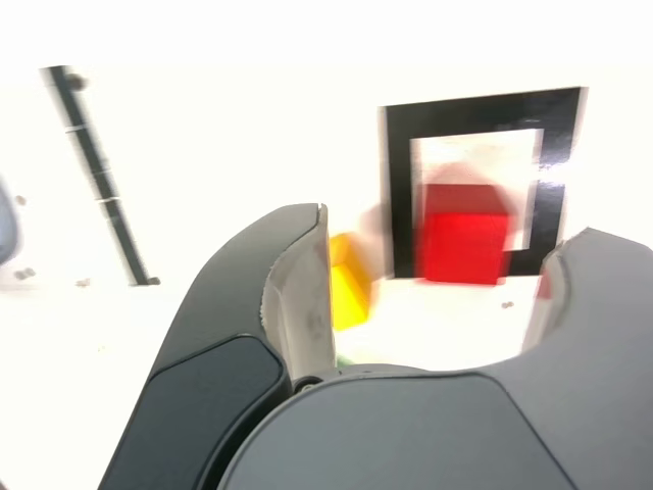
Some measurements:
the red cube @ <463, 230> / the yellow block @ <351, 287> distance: 0.071 m.
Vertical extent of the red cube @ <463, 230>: 0.042 m.
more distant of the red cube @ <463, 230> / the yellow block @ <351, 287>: The yellow block.
